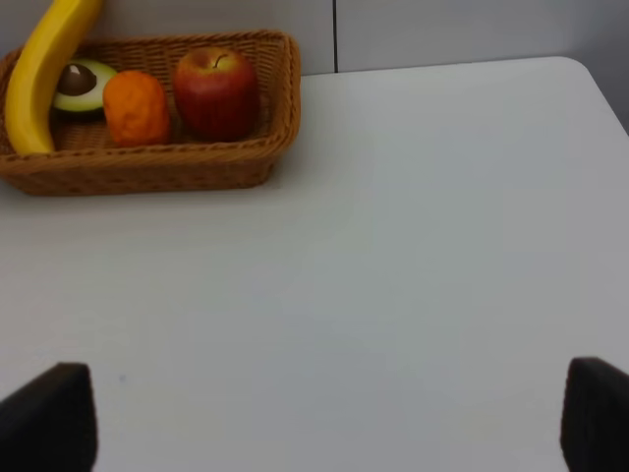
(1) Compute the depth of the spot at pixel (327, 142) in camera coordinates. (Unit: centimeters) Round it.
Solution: roughly 60 cm
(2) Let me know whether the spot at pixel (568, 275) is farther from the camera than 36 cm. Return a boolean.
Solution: true
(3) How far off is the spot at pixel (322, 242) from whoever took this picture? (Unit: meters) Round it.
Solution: roughly 0.50 m
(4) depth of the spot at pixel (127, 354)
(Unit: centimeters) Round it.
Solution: roughly 43 cm
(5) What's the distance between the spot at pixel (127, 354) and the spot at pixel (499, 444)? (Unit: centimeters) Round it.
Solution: roughly 26 cm
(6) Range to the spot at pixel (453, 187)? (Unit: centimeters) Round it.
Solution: roughly 54 cm
